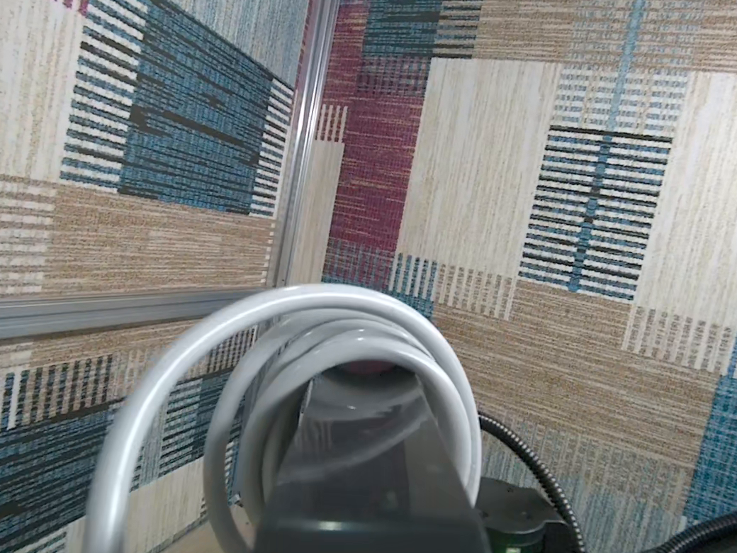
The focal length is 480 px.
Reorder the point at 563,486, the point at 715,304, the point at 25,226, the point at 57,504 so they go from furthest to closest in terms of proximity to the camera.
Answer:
the point at 563,486 → the point at 715,304 → the point at 57,504 → the point at 25,226

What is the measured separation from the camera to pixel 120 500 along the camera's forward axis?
9.9 cm

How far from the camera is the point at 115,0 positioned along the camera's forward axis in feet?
1.626

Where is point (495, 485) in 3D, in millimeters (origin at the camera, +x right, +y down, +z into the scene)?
(84, 131, 314)

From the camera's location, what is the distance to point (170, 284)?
25.99 inches

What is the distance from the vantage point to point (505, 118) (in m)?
0.741

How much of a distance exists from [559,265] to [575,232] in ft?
0.164

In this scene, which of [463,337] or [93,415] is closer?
[93,415]

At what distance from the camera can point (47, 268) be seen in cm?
49.7

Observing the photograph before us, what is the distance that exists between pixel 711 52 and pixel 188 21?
2.251 feet

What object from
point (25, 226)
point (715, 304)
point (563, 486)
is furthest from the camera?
point (563, 486)

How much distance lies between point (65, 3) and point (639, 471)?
0.870 meters

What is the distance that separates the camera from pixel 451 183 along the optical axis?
0.772m

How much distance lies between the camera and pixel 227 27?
660mm

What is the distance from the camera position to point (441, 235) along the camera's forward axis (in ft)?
2.556

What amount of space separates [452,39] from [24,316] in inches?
26.93

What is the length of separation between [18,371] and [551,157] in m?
0.725

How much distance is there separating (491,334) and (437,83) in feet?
1.280

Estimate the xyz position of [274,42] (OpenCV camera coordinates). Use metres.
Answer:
(-0.149, -0.347, 0.764)

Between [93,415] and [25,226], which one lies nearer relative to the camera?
[25,226]

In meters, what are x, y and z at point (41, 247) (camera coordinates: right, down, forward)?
(-0.332, -0.027, 0.486)

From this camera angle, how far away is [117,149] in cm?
54.2

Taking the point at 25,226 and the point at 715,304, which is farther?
the point at 715,304
